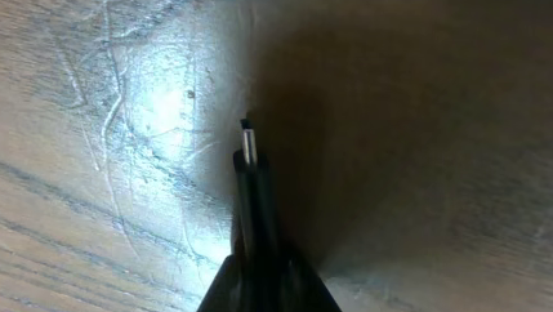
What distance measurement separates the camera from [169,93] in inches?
3.15

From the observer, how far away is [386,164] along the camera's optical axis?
8.3 cm

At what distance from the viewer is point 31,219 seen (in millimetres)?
97

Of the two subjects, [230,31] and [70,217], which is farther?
[70,217]

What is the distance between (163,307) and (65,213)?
1.33 inches

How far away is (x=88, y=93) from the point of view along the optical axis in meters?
0.081

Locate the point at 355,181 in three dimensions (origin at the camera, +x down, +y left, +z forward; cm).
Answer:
(0.5, -1.6, 8.5)

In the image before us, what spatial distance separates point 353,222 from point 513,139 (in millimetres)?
34

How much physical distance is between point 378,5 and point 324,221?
0.146ft

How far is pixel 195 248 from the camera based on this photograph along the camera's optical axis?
96 mm

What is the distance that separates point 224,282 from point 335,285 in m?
0.030

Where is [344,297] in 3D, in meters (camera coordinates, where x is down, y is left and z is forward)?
(0.032, -0.016, 0.099)

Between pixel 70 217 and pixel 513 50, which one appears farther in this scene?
pixel 70 217

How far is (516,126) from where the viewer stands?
7.8 centimetres

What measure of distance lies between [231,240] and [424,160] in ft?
0.145

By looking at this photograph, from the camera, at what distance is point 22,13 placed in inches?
2.96

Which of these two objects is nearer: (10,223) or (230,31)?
(230,31)

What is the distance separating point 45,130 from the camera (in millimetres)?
86

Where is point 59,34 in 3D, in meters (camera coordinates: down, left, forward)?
(-0.023, 0.041, 0.077)

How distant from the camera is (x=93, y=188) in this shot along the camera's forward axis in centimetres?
9.1
